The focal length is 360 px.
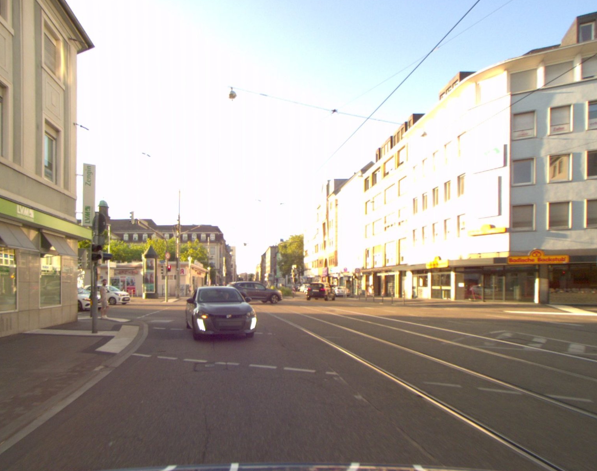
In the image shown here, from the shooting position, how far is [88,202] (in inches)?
520

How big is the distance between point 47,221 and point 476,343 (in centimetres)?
1284

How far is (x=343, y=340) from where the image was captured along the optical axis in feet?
32.9

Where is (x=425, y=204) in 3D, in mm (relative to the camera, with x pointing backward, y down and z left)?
(-36013, -2504, -11193)

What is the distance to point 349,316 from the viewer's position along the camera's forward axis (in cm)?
1766

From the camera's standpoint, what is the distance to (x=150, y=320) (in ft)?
48.3

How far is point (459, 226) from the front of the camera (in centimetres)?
3033

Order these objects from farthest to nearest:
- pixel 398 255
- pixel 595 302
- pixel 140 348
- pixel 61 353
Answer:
pixel 398 255 → pixel 595 302 → pixel 140 348 → pixel 61 353

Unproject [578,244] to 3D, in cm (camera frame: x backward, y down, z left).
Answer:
(-2609, 88, -1714)

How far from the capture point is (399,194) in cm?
4131

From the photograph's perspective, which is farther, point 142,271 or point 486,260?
point 142,271

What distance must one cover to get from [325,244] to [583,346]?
62213 mm

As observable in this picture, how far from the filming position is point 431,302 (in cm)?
3003

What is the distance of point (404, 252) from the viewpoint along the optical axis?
39922 mm

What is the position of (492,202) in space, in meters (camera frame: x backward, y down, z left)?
(-27.91, -1.99, -12.88)

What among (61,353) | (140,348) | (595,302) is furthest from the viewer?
(595,302)

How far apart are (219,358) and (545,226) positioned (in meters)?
26.1

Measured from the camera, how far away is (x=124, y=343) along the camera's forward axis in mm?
8919

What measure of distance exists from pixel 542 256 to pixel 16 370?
27.7 m

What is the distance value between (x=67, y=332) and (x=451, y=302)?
88.1ft

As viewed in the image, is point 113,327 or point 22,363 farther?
point 113,327

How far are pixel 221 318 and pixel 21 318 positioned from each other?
6141 mm
